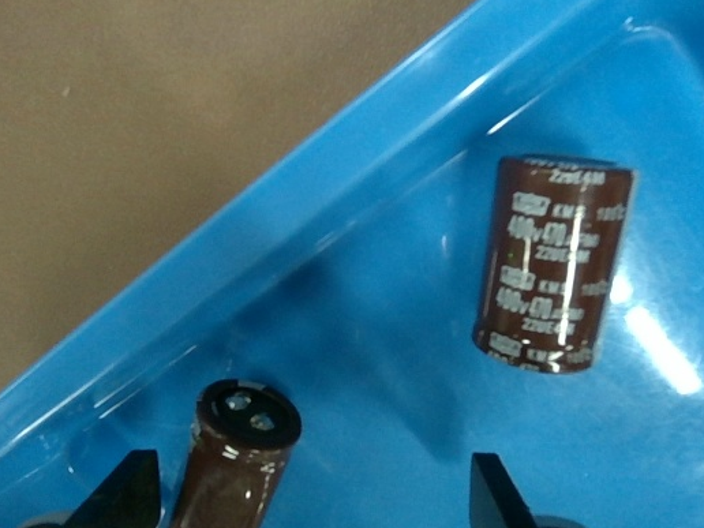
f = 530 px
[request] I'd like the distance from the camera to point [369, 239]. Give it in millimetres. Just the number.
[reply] 142
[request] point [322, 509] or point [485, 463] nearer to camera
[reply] point [485, 463]
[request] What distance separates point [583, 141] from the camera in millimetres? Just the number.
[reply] 131
